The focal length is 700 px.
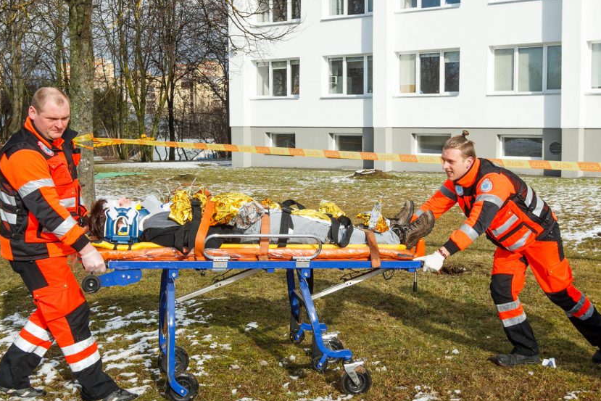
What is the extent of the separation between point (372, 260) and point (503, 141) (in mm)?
18186

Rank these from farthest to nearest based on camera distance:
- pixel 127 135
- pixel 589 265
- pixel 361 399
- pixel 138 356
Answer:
pixel 127 135
pixel 589 265
pixel 138 356
pixel 361 399

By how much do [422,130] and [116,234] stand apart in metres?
19.1

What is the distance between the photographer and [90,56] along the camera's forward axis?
9.64 metres

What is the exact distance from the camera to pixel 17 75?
27.6 m

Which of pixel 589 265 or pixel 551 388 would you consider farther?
pixel 589 265

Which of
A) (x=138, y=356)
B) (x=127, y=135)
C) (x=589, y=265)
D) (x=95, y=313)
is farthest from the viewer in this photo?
(x=127, y=135)

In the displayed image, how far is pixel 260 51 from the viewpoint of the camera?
25.3m

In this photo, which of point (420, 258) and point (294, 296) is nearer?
point (420, 258)

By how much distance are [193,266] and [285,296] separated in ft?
9.09

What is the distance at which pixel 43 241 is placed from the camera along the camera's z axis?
4393 mm

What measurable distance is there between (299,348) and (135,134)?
34.0 m

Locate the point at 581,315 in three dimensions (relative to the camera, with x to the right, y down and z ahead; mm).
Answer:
(2068, 842, 5140)

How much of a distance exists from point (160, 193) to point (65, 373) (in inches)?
60.5

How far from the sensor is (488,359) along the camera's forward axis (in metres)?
5.26

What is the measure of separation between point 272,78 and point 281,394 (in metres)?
21.9

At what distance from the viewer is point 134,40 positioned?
35.0 meters

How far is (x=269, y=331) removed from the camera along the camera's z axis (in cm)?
608

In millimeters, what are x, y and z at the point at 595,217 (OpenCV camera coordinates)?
(4983, 294, 11812)

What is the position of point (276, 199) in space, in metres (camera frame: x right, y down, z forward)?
(-0.51, -0.02, 14.79)

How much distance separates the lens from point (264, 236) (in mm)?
4638

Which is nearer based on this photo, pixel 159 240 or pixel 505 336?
pixel 159 240

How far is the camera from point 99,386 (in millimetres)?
4550
